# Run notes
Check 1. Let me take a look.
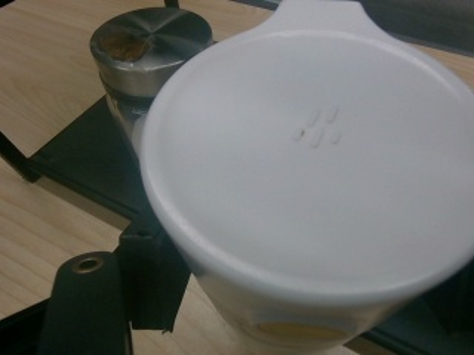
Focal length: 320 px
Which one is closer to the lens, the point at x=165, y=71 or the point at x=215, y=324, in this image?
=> point at x=165, y=71
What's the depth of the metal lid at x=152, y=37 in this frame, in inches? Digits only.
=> 5.4
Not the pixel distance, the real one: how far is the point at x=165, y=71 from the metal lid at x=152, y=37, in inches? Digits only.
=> 0.8
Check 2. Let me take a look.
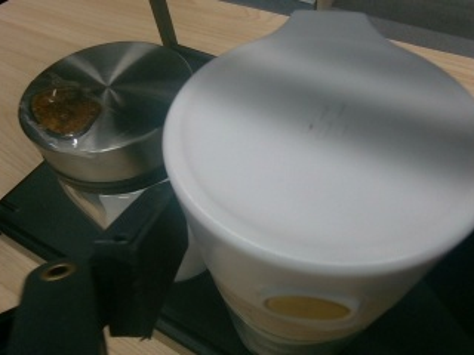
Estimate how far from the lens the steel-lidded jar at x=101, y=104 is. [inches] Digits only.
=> 3.7
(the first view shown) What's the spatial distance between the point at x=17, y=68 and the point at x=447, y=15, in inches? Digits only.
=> 74.0
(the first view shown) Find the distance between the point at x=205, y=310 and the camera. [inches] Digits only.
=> 7.2
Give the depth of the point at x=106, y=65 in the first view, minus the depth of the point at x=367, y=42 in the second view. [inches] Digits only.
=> 2.6
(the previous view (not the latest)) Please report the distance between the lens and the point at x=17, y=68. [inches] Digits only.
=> 13.3
